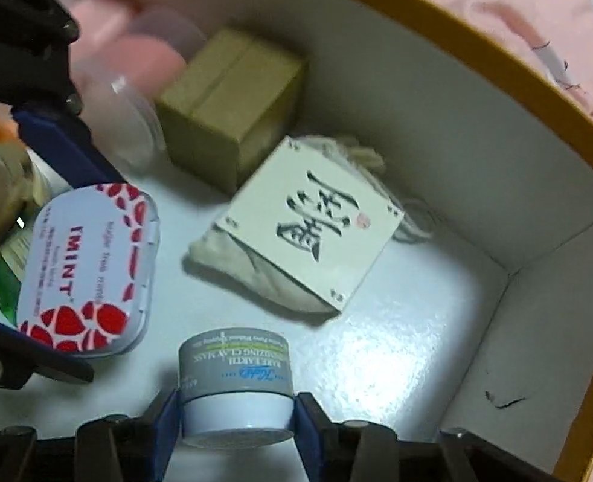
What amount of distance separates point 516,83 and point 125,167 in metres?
0.186

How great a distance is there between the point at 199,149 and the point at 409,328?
0.130 m

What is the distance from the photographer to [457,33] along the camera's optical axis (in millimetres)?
148

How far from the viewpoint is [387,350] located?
0.210 metres

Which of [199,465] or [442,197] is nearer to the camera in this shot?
[199,465]

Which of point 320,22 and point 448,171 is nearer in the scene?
point 320,22

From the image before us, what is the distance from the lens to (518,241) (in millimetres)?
210

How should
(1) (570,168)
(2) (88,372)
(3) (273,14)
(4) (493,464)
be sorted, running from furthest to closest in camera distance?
1. (3) (273,14)
2. (1) (570,168)
3. (2) (88,372)
4. (4) (493,464)

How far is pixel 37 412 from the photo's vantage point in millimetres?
167

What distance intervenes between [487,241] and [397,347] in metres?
0.075

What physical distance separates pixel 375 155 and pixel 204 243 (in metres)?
0.090

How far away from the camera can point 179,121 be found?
0.183 m

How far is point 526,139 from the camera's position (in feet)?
0.538

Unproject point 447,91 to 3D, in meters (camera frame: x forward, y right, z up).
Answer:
(0.170, 0.062, 0.061)

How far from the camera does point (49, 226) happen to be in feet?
0.433

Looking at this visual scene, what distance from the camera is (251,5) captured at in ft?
0.602

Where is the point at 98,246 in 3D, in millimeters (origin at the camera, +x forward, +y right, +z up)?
(126, -59, -1)
